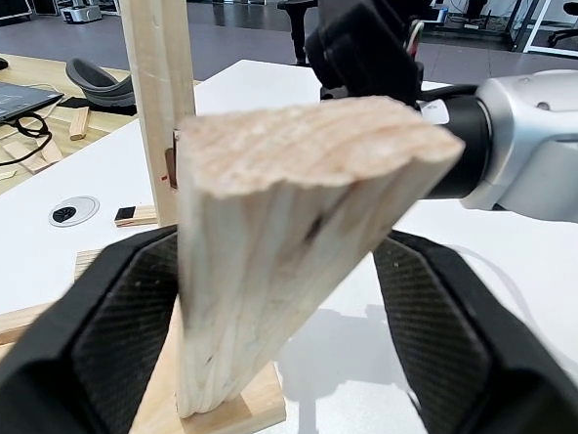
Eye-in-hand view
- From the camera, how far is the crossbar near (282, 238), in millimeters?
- 63 millimeters
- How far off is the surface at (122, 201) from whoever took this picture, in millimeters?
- 380 millimeters
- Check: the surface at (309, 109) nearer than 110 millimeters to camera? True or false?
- true
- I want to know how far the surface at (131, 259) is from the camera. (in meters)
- 0.066 meters
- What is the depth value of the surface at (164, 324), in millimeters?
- 80 millimeters
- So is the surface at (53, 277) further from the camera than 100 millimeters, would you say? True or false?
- true
